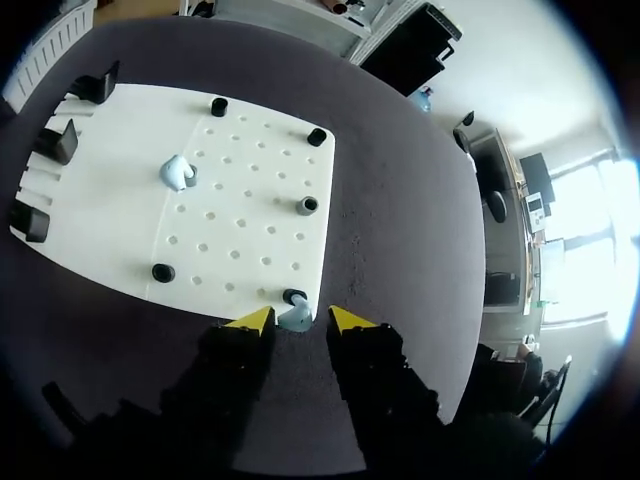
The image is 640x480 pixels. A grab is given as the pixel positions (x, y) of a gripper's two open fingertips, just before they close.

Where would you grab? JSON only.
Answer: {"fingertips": [[260, 277], [311, 336]]}

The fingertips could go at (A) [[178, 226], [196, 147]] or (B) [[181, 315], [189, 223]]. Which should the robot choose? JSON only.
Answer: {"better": "A", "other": "misses"}

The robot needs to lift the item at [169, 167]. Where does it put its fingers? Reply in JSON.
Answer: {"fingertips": [[156, 176], [210, 190]]}

